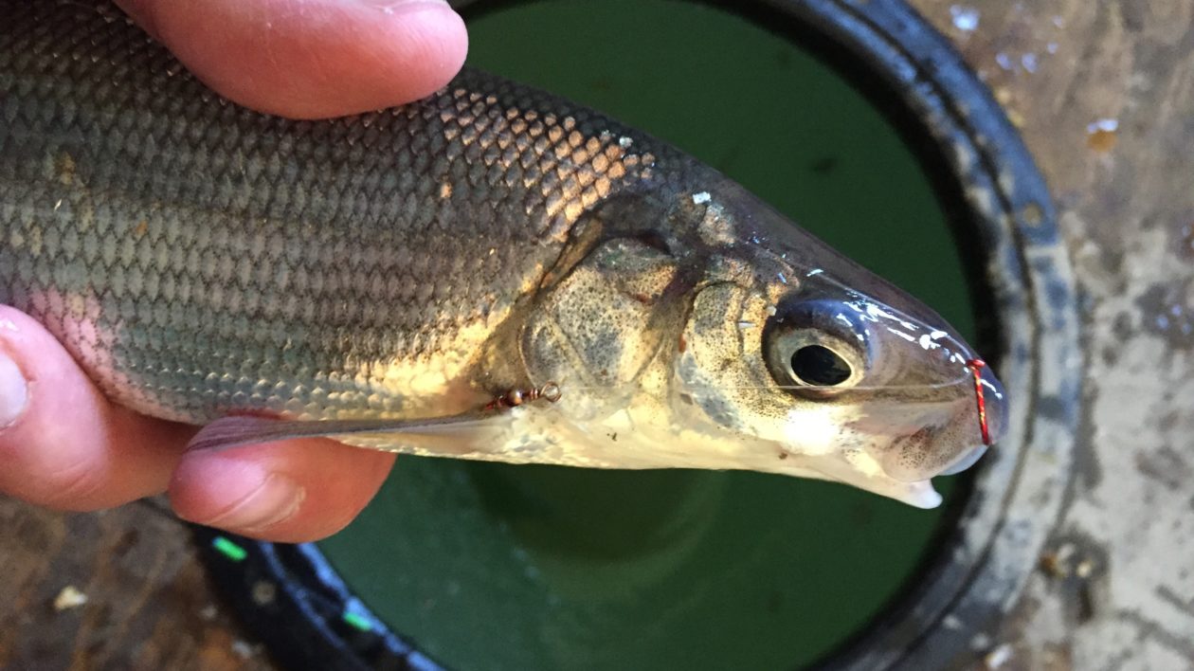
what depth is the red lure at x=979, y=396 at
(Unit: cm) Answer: Around 15.9 centimetres.
